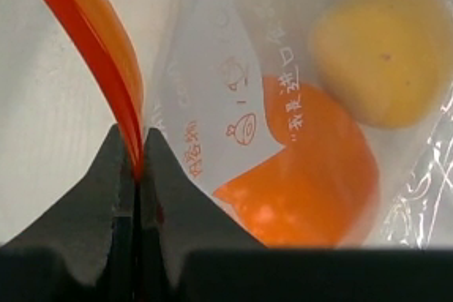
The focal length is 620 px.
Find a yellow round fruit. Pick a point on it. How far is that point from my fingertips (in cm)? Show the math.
Where the fingertips would meet: pixel (136, 139), depth ≈ 14.9 cm
Yellow round fruit: pixel (384, 48), depth ≈ 25.8 cm
Forward = object depth - fingertip depth = 25.8 - 14.9 = 10.9 cm
Right of the fingertips ≈ 10.2 cm
Down from the fingertips ≈ -2.4 cm
Straight-line distance = sqrt(forward^2 + right^2 + down^2) = sqrt(10.9^2 + 10.2^2 + (-2.4)^2) = 15.1 cm
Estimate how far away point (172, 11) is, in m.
0.32
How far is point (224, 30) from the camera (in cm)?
31.1
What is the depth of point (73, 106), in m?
0.35
